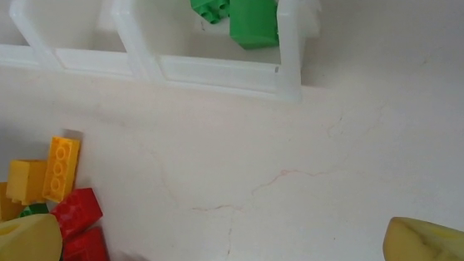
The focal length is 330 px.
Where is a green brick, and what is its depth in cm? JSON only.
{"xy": [254, 12], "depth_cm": 23.2}
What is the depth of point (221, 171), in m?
0.260
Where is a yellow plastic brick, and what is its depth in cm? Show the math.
Pixel: (59, 179)
Opposite edges: (55, 201), (66, 139)
Apparent span = √((66 - 55)² + (201 - 139)²) = 63 px
Real span ≈ 6.3 cm
Depth = focal length · real span / apparent span = 330 · 6.3 / 63 = 33.0 cm
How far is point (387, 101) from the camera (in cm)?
21.3
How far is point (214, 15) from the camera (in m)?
0.259
